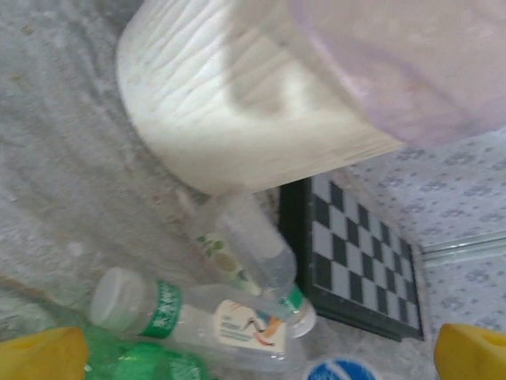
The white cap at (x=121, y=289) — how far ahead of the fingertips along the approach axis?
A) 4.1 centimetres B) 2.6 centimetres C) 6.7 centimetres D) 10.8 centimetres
D
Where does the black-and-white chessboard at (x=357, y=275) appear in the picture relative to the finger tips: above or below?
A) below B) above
B
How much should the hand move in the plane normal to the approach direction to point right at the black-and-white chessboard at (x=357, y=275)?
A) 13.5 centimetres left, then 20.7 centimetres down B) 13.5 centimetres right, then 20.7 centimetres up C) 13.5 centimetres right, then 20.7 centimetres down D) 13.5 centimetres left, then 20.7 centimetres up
C
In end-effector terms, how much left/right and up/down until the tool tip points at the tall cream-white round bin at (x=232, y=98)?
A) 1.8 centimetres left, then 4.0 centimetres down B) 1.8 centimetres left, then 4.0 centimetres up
B
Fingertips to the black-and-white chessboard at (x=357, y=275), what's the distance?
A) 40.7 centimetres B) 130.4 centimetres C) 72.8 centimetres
A
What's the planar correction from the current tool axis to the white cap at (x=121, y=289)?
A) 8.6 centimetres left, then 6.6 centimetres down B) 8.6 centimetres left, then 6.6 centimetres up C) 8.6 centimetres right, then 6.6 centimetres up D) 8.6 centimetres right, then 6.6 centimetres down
A
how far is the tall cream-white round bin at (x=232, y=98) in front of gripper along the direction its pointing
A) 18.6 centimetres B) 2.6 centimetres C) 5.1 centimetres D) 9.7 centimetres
A
